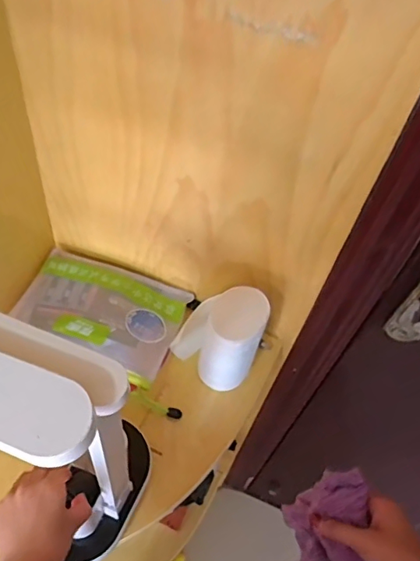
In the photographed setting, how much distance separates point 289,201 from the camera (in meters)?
0.613

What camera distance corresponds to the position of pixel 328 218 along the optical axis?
0.615 meters

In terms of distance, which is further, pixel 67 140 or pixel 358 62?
pixel 67 140

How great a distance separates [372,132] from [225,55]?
14.5cm

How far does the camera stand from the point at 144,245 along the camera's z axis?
75.9 centimetres

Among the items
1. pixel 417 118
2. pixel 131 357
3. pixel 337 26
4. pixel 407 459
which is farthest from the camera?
pixel 407 459

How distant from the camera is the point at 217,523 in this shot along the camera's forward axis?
1.269 m

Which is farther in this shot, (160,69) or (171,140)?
(171,140)

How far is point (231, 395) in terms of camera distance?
709 millimetres

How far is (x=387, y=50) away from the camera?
18.52 inches

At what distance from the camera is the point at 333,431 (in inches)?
58.98

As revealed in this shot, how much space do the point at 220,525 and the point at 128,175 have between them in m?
0.969

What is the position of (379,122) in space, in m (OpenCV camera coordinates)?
(0.142, -0.127, 0.516)

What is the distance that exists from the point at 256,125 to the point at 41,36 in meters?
0.229

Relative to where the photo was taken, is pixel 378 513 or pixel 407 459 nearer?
pixel 378 513

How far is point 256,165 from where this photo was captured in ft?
1.942

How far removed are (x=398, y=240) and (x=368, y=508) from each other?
0.296 meters

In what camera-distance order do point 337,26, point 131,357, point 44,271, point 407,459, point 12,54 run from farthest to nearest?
point 407,459 → point 44,271 → point 131,357 → point 12,54 → point 337,26

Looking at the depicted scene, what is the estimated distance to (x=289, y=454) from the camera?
1.535 m

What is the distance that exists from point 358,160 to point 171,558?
3.427 ft

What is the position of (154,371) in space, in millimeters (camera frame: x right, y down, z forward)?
(-75, 125, 691)

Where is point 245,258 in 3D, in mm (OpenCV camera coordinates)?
(42, -20, 696)

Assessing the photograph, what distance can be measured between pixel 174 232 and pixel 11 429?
450 millimetres
